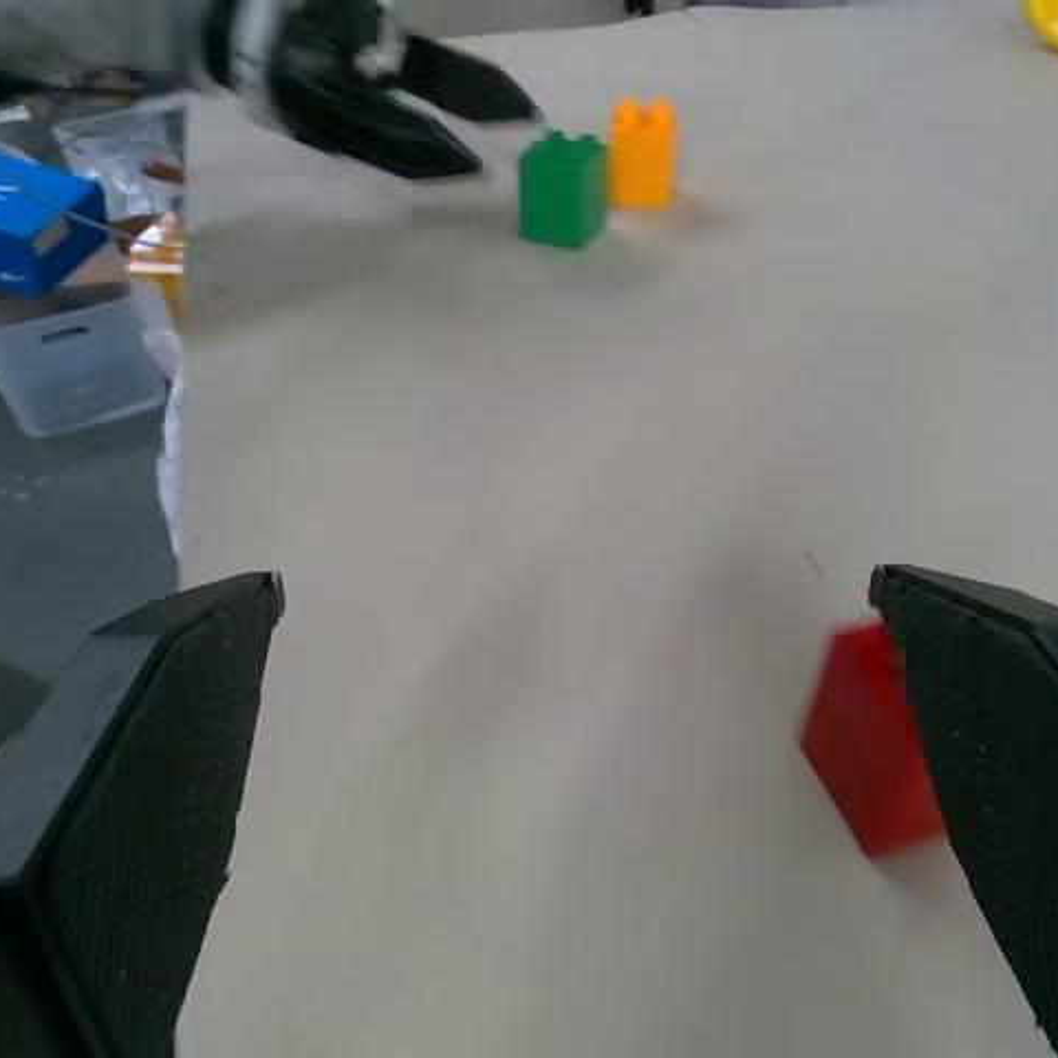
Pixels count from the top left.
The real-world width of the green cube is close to 1.5 inches.
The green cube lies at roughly 14.2 inches from the camera.
